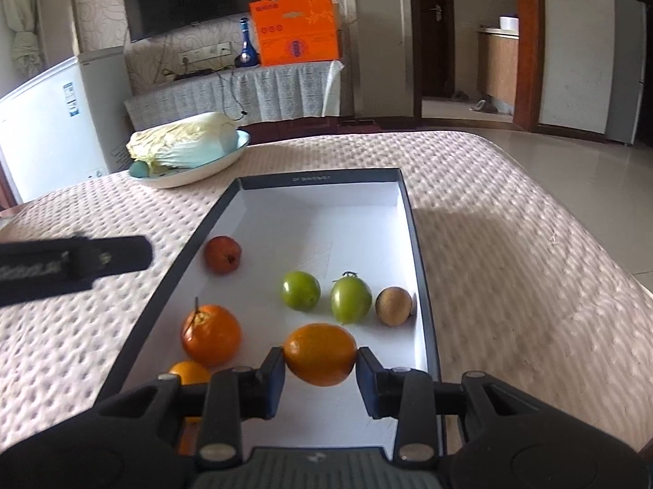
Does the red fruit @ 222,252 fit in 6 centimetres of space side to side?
yes
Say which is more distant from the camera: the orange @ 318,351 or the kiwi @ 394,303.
the kiwi
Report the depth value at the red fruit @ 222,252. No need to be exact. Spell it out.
twenty-six centimetres
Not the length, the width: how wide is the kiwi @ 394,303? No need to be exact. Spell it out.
two centimetres
